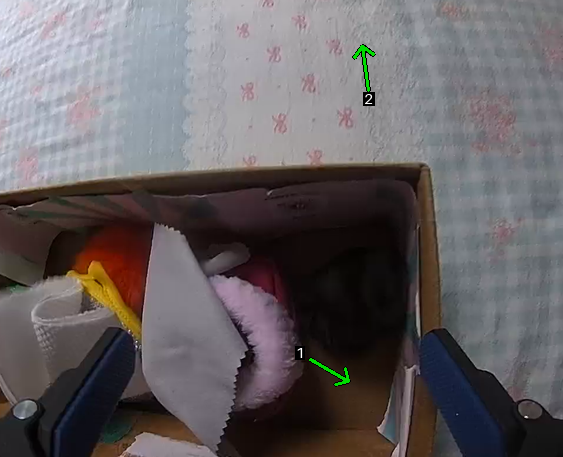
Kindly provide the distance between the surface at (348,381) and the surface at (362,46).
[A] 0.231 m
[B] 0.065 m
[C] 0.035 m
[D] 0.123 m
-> A
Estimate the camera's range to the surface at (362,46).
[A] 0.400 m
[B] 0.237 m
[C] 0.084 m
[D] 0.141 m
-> B
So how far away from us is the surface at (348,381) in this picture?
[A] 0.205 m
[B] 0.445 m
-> A
